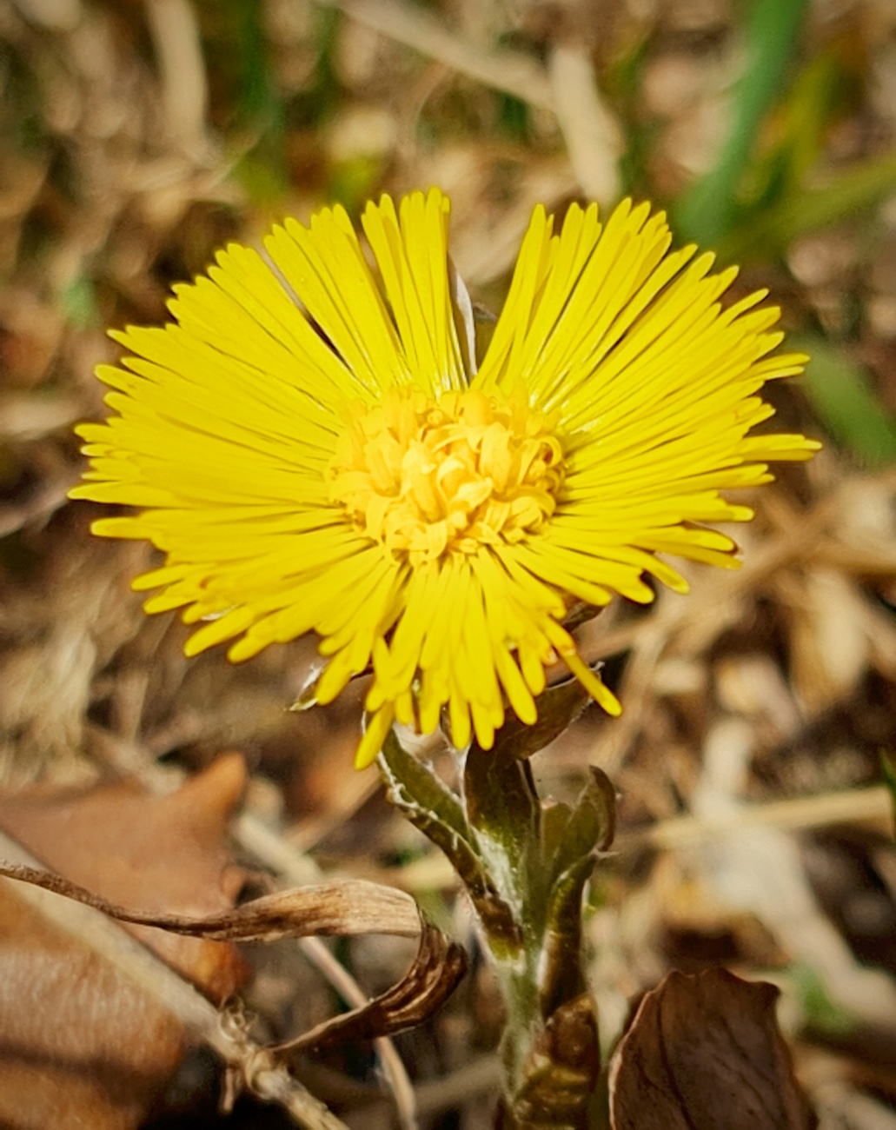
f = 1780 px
What is the depth value of the surface at x=184, y=590 (cm)?
=> Around 5.8 centimeters
What's the camera depth reading for the flower head center seen at x=447, y=470 (cm)?
=> Around 7.0 centimeters
Length of the straight line joining the dry grass blade seen at x=395, y=999 and the flower head center seen at x=447, y=470 (cm)?
=> Around 2.1 centimeters
What depth does the camera see the dry grass blade seen at x=395, y=999 at (cm)?
=> Around 6.3 centimeters
Give me the range from the camera to the yellow flower. Answer in cm.
=> Around 7.2 centimeters
Depth to the surface at x=797, y=599, please. Answer in cm.
=> Around 9.8 centimeters
In this picture, how far from the camera is the surface at x=474, y=680 (cm)?
=> Around 5.6 centimeters
i need the depth for the surface at x=567, y=256
Answer in cm.
=> Around 7.0 centimeters
